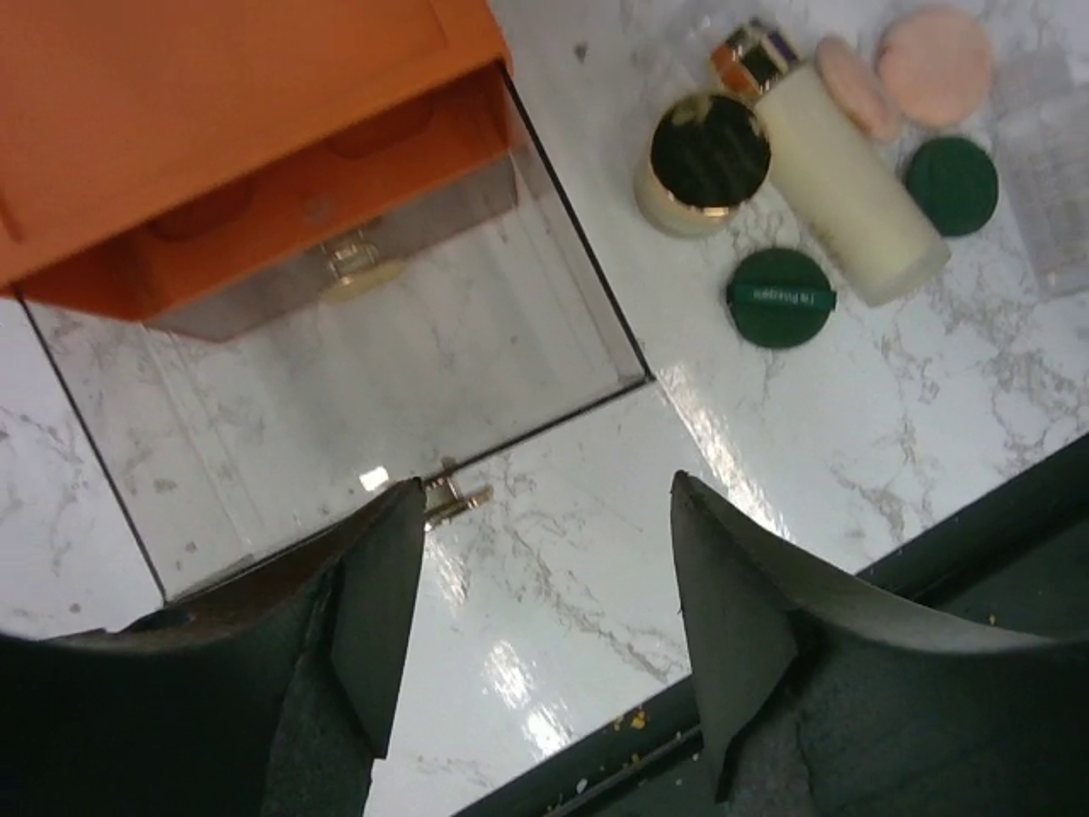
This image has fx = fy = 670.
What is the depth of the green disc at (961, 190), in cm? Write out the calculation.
Real span ~ 5.1 cm
Opposite edges: (924, 143), (986, 222)
Span in pixels = sqrt((986 - 924)**2 + (222 - 143)**2) = 100 px
Depth = focal length * real span / span in pixels = 670 * 5.1 / 100 = 34.2 cm
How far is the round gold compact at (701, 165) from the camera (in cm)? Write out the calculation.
Real span ~ 5.1 cm
Opposite edges: (653, 133), (751, 198)
Span in pixels = sqrt((751 - 653)**2 + (198 - 133)**2) = 118 px
Depth = focal length * real span / span in pixels = 670 * 5.1 / 118 = 29.0 cm
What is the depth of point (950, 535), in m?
0.343
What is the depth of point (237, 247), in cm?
25.7
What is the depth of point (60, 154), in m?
0.187
